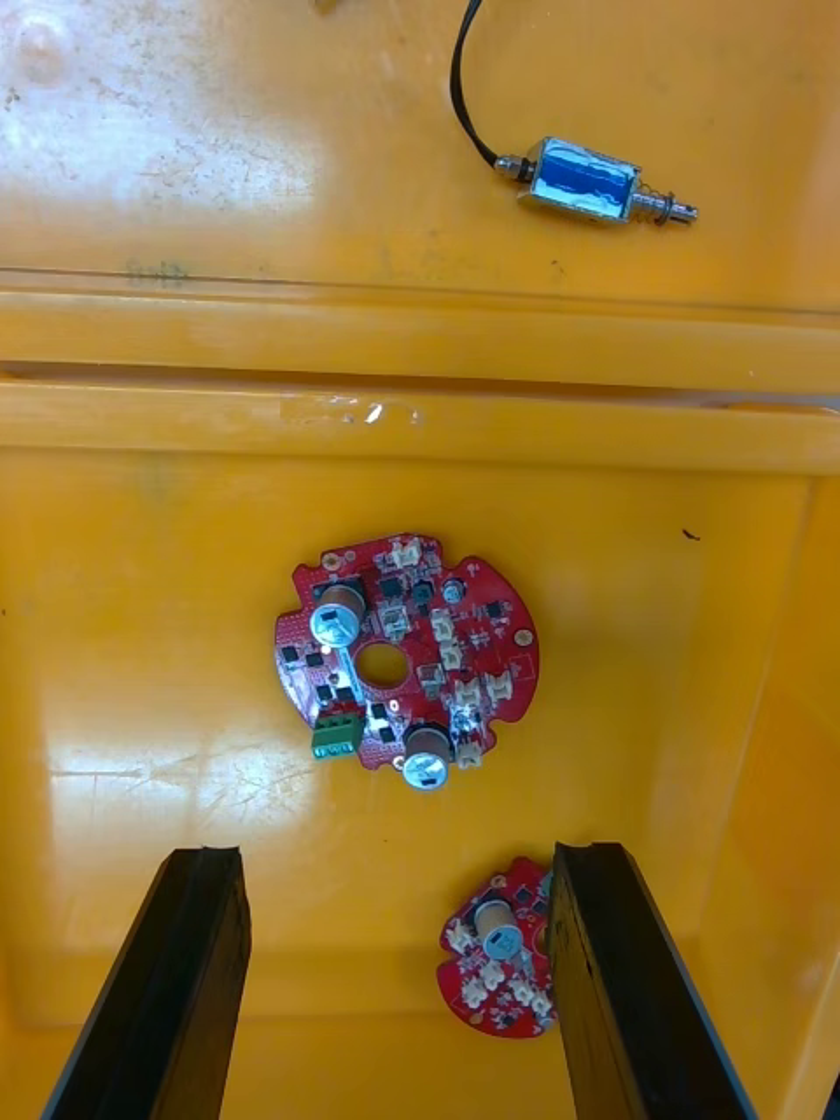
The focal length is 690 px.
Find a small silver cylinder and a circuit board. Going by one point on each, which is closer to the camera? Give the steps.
Small silver cylinder: pixel (497, 928), depth ≈ 26.3 cm
Circuit board: pixel (468, 648), depth ≈ 23.4 cm
Comparison: 23.4 < 26.3
Answer: circuit board
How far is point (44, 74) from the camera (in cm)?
18.3
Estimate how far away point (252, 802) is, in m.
0.264
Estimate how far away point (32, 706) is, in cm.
24.5
